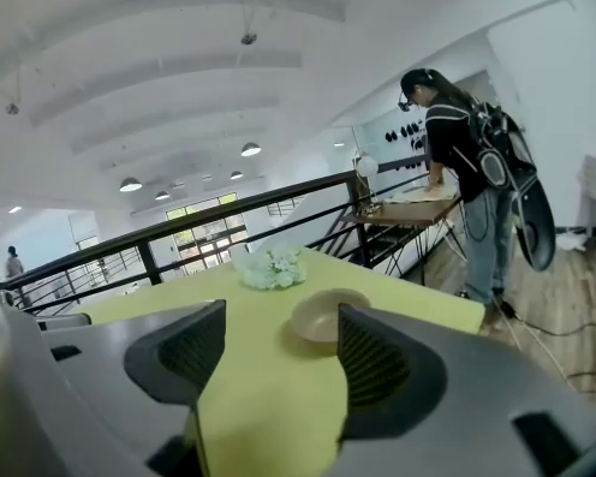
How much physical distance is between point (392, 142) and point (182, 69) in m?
4.59

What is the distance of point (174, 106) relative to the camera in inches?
103.70

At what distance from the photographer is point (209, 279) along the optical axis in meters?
0.61

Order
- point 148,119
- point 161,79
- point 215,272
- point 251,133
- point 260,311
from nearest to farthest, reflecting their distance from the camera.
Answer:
1. point 260,311
2. point 215,272
3. point 161,79
4. point 148,119
5. point 251,133

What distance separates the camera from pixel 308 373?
0.21 metres

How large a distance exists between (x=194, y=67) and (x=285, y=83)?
201.7 cm

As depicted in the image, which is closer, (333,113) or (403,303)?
(403,303)

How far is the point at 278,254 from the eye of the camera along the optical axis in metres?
0.44

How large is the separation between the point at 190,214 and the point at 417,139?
175.28 inches

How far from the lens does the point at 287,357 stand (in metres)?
0.24

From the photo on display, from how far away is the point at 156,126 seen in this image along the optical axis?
9.480 feet

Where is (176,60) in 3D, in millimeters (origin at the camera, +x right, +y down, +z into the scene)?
(-1927, -2862, 1722)

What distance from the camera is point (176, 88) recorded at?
7.358 feet

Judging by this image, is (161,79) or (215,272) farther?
(161,79)

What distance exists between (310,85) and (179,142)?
3549 mm

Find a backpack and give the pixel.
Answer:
[495,139]

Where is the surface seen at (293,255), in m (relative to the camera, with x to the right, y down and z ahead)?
(-0.010, 0.041, 0.438)

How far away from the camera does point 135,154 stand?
327.8cm
